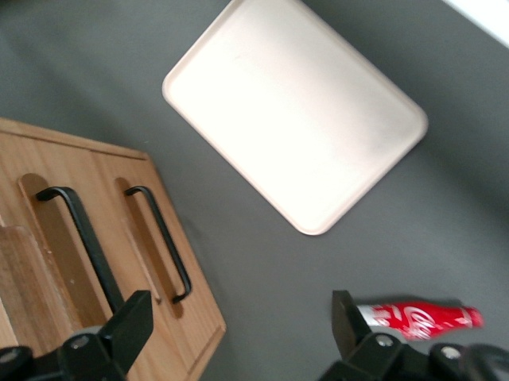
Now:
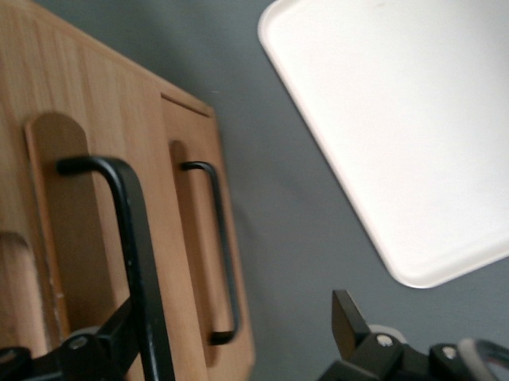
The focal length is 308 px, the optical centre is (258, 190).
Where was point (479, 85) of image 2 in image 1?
[312, 90]
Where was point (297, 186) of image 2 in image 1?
[219, 190]
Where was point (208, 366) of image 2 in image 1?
[177, 317]
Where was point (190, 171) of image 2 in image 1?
[134, 195]
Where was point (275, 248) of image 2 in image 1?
[217, 239]
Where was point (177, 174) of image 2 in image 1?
[125, 198]
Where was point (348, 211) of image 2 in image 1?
[258, 197]
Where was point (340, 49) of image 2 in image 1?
[220, 91]
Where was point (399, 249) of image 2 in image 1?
[299, 212]
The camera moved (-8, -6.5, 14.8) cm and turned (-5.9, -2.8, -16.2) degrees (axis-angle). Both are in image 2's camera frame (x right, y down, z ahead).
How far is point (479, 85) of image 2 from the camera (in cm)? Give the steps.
In image 1: (312, 90)
Lens distortion: small
With the camera's turn undone = (312, 90) rotated by (5.9, 2.8, 16.2) degrees = (362, 75)
Disparity in x = 362 - 479 = -117 px
Pixels from centre = 362 - 258 = 104 px
Depth = (focal length * move right - pixels from centre * move ahead) / disparity = (308 * (-8) - 104 * 14.8) / (-117) = (-2464 - 1539.2) / (-117) = -4003.2 / (-117) = 34.2 cm
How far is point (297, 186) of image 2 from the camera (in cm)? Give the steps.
In image 1: (219, 190)
Lens distortion: small
With the camera's turn undone = (219, 190) rotated by (5.9, 2.8, 16.2) degrees = (240, 150)
Disparity in x = 240 - 297 = -57 px
Pixels from centre = 240 - 258 = -18 px
Depth = (focal length * move right - pixels from centre * move ahead) / disparity = (308 * (-8) - (-18) * 14.8) / (-57) = (-2464 - (-266.4)) / (-57) = -2197.6 / (-57) = 38.6 cm
